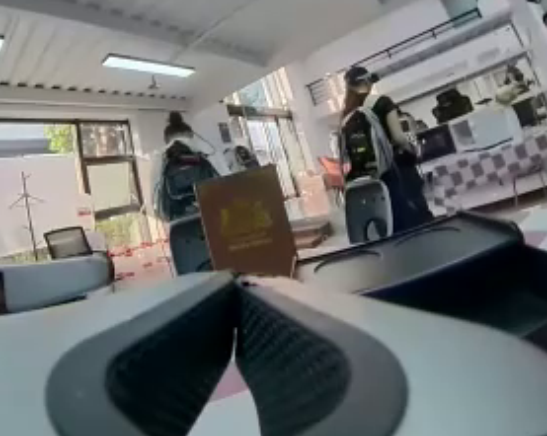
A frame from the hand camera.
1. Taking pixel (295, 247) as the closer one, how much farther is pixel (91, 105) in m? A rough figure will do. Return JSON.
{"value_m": 3.2}
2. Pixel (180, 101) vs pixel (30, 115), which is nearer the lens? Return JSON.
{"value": "pixel (30, 115)"}
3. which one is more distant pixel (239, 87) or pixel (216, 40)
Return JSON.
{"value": "pixel (239, 87)"}
